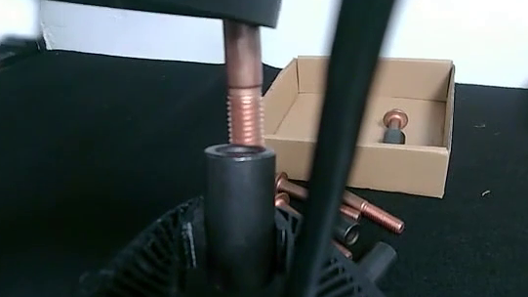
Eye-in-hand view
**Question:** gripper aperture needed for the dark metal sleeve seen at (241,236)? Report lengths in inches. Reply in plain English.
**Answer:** The dark metal sleeve seen at (241,236): about 0.7 in.

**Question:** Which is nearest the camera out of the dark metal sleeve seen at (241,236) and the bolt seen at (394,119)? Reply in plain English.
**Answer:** Going with the dark metal sleeve.

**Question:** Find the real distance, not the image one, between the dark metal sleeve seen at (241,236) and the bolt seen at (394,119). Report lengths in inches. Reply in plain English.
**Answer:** Roughly 11.1 in in a straight line.

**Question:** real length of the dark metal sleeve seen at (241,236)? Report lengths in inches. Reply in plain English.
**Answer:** Around 1.4 in long.

